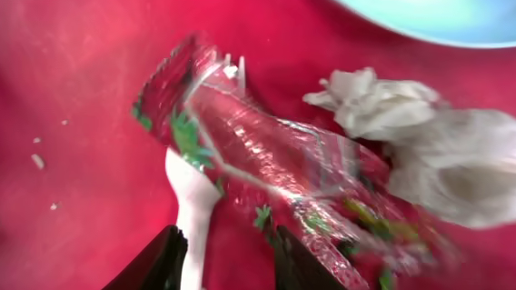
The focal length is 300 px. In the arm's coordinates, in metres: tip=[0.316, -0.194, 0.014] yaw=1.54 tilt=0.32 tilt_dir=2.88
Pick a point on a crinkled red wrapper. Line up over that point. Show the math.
Crinkled red wrapper: at (274, 154)
Going straight down, the gripper lands at: (223, 214)
Gap right in the image ~ 0.016 m
Gap up in the image ~ 0.028 m
Image right, in the arm's axes = (cos(yaw), sin(yaw)) = (cos(1.54), sin(1.54)) = (0.031, 1.000)
Image up, in the arm's axes = (-sin(yaw), cos(yaw)) = (-1.000, 0.031)
Move = gap right * image right + gap up * image up = 0.016 * (0.031, 1.000) + 0.028 * (-1.000, 0.031) = (-0.028, 0.017) m
Goal = tip + move = (0.316, -0.194) + (-0.028, 0.017) = (0.288, -0.177) m
Length of the move = sqrt((-0.028)**2 + 0.017**2) = 0.033 m
Lined up before moving (within 0.02 m)? 0.033 >= 0.02, so no
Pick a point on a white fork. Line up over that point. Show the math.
White fork: at (195, 198)
Going straight down, the gripper lands at: (223, 214)
Gap right in the image ~ -0.010 m
Gap up in the image ~ 0.009 m
Image right, in the arm's axes = (cos(yaw), sin(yaw)) = (cos(1.54), sin(1.54)) = (0.031, 1.000)
Image up, in the arm's axes = (-sin(yaw), cos(yaw)) = (-1.000, 0.031)
Move = gap right * image right + gap up * image up = -0.010 * (0.031, 1.000) + 0.009 * (-1.000, 0.031) = (-0.009, -0.010) m
Goal = tip + move = (0.316, -0.194) + (-0.009, -0.010) = (0.307, -0.204) m
Length of the move = sqrt((-0.009)**2 + (-0.010)**2) = 0.013 m
Lined up before moving (within 0.02 m)? 0.013 < 0.02, so yes
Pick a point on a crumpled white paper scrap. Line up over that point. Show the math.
Crumpled white paper scrap: at (411, 135)
Going straight down, the gripper lands at: (223, 214)
Gap right in the image ~ 0.059 m
Gap up in the image ~ 0.035 m
Image right, in the arm's axes = (cos(yaw), sin(yaw)) = (cos(1.54), sin(1.54)) = (0.031, 1.000)
Image up, in the arm's axes = (-sin(yaw), cos(yaw)) = (-1.000, 0.031)
Move = gap right * image right + gap up * image up = 0.059 * (0.031, 1.000) + 0.035 * (-1.000, 0.031) = (-0.033, 0.060) m
Goal = tip + move = (0.316, -0.194) + (-0.033, 0.060) = (0.283, -0.134) m
Length of the move = sqrt((-0.033)**2 + 0.060**2) = 0.068 m
Lined up before moving (within 0.02 m)? 0.068 >= 0.02, so no
